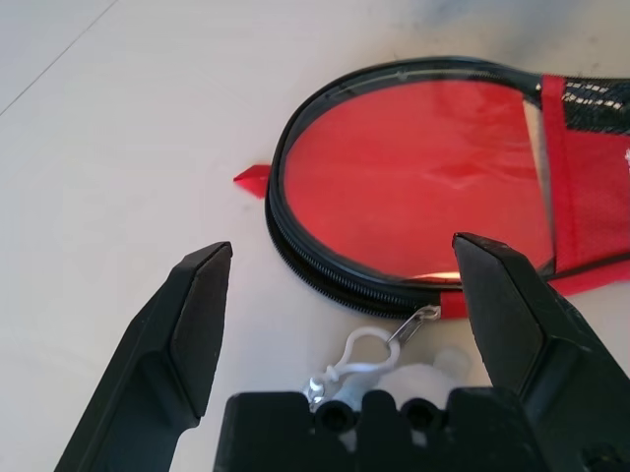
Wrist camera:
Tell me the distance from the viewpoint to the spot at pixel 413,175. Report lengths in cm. 23.5 centimetres
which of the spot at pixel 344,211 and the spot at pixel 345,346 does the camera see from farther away The spot at pixel 344,211
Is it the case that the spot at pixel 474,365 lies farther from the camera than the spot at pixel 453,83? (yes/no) No
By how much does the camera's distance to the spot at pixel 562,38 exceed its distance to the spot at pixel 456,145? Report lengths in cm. 4.3 centimetres
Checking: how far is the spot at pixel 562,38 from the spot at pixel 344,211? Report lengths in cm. 21.6 centimetres
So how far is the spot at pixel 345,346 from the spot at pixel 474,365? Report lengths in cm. 6.3 centimetres
